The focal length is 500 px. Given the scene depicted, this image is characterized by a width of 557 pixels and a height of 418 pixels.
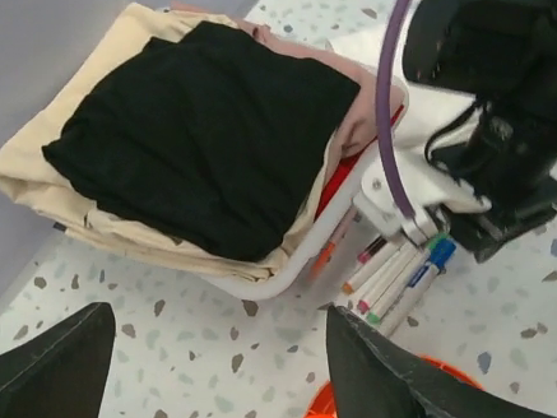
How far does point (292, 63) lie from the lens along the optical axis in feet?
1.54

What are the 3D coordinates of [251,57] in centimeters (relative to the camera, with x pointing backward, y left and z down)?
(-48.6, 2.7, -14.5)

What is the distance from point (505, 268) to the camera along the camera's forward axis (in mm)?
488

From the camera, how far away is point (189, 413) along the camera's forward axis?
1.520 feet

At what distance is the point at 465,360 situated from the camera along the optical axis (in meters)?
0.45

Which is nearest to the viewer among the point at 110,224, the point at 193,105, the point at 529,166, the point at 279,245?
the point at 529,166

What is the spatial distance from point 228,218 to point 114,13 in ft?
1.05

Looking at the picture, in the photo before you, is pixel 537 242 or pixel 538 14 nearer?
pixel 538 14

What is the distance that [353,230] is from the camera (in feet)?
1.75

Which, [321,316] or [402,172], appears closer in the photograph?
[402,172]

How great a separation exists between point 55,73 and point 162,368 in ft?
1.11

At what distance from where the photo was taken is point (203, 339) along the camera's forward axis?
0.50m

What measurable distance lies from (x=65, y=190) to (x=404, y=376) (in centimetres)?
43.0

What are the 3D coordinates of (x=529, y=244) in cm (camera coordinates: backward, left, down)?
(-49.7, -24.4, 3.5)

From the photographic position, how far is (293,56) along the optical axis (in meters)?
0.48

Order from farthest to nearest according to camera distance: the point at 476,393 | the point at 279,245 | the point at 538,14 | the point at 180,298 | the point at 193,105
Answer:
the point at 180,298, the point at 193,105, the point at 279,245, the point at 538,14, the point at 476,393

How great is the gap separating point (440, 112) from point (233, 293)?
12.42 inches

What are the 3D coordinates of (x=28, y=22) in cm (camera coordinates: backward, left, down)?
(-48.6, 25.0, -18.7)

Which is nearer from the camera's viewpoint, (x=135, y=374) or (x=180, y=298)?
(x=135, y=374)

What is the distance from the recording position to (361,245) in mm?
525

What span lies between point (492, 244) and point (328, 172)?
0.521 feet

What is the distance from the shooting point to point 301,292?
1.666 feet

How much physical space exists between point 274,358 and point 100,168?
0.24 metres
